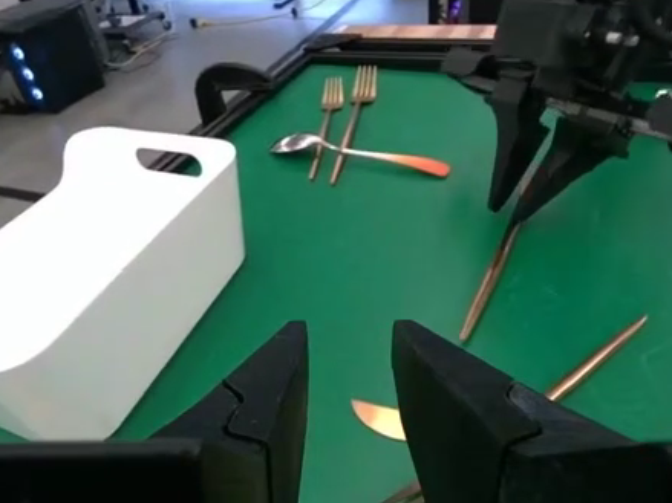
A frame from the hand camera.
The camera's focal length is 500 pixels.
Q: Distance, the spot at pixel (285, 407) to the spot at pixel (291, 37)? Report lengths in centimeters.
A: Roughly 383.0 cm in a straight line.
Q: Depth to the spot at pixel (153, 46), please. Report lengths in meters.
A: Roughly 3.808 m.
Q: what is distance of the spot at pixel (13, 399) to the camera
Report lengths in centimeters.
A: I'd estimate 20.2 cm.
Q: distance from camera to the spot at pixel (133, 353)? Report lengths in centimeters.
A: Roughly 25.1 cm from the viewpoint.
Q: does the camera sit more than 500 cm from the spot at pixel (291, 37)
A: no
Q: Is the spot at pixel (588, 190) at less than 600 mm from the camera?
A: yes
